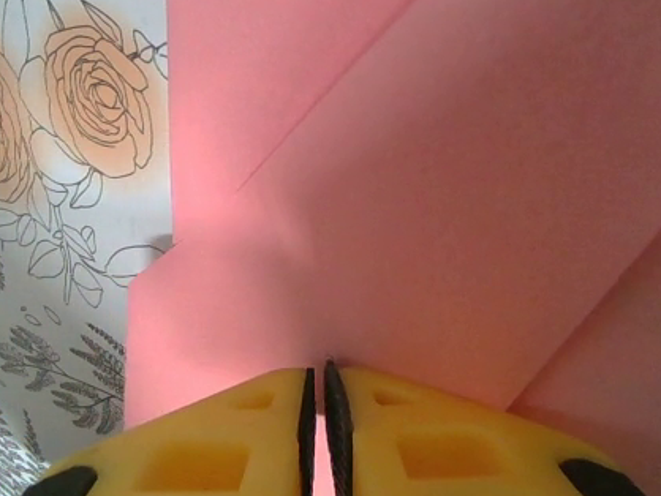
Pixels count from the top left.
To center the paper at (470, 160) on the gripper's axis, what sideways and vertical motion is required?
1.5 centimetres right, 4.3 centimetres up.
